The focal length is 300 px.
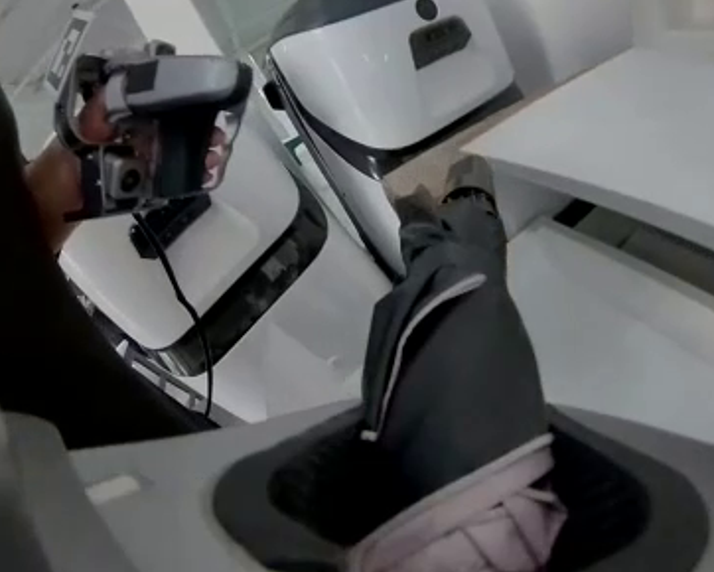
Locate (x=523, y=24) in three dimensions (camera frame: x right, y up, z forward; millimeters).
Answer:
(430, 775, 584)

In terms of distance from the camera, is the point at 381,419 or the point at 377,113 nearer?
the point at 381,419

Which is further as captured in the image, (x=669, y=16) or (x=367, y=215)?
(x=367, y=215)

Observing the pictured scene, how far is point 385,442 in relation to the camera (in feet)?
0.314

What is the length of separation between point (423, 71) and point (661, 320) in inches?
25.55

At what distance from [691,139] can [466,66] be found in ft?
2.021

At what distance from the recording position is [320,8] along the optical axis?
1.595ft

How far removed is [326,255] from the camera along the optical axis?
707 mm

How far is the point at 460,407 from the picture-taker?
0.275ft

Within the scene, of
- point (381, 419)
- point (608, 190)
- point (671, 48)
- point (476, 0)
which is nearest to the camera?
point (381, 419)

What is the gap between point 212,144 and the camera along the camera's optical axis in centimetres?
19.5

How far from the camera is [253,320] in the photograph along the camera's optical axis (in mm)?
638

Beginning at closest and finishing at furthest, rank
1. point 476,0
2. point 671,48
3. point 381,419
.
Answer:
point 381,419 → point 671,48 → point 476,0

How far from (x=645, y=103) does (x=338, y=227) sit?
0.665 metres

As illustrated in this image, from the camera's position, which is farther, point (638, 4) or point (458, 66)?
point (458, 66)

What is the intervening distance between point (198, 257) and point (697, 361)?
0.737 meters

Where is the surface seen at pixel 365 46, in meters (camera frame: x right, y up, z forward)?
(-0.013, 0.481, 0.509)

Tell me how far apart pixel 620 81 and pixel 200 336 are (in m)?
0.794

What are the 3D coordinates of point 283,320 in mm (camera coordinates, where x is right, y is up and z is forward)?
(-159, -74, 665)

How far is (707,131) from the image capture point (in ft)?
0.335

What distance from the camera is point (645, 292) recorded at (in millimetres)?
191

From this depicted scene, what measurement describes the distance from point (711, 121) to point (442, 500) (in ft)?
1.024

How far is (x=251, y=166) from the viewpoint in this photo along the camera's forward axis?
0.611m
